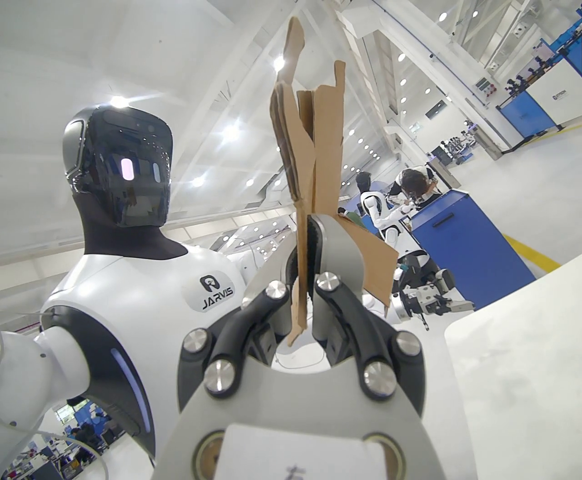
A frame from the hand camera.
depth of pixel (239, 217): 6.41m
3D dist pixel (468, 29) to pixel (239, 217): 7.12m
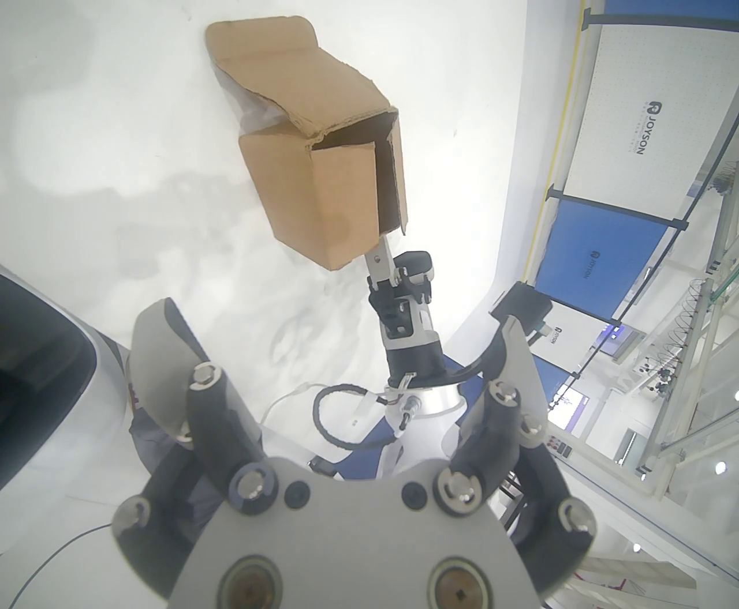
depth of pixel (489, 354): 0.11m
3D dist pixel (472, 226) to pixel (422, 100): 0.27m
